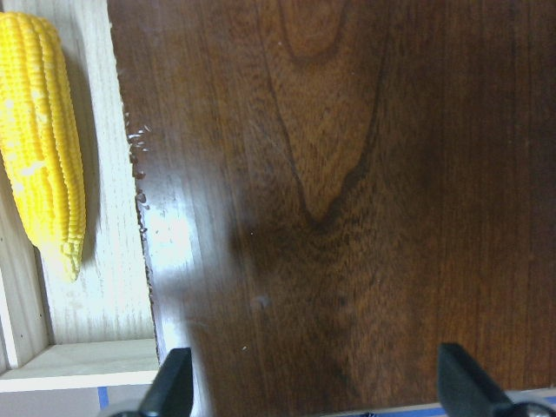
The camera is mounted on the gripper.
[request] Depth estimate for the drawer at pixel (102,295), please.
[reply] About 31.0 centimetres.
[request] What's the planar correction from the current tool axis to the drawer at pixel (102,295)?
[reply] To center the drawer at pixel (102,295) on the tool axis, the gripper moves 15.0 centimetres left and 2.5 centimetres down.
